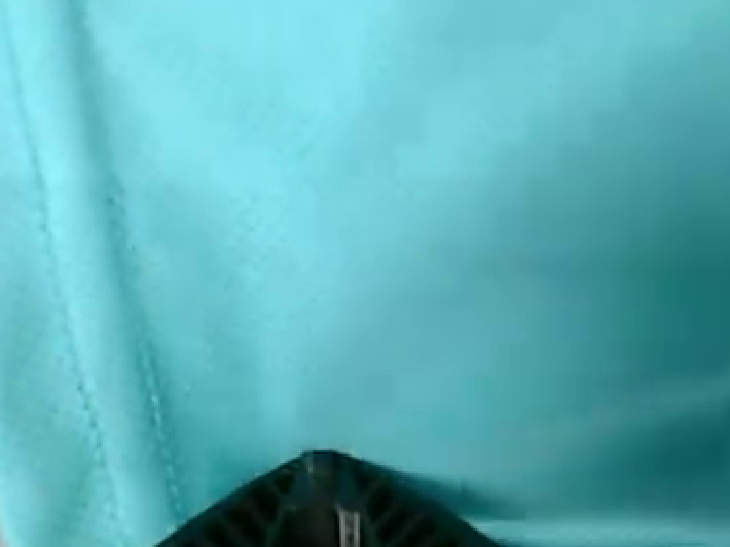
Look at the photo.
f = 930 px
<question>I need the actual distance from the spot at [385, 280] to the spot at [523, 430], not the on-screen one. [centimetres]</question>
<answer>It comes to 2.9 centimetres.</answer>
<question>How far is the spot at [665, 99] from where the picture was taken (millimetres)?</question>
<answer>That's 105 millimetres.</answer>
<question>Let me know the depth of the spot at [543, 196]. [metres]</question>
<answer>Approximately 0.111 metres.</answer>
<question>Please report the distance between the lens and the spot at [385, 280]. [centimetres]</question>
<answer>About 11.7 centimetres.</answer>
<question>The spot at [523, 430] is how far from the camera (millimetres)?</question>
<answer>That's 126 millimetres.</answer>
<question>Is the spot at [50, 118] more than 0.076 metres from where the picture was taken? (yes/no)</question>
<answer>yes</answer>
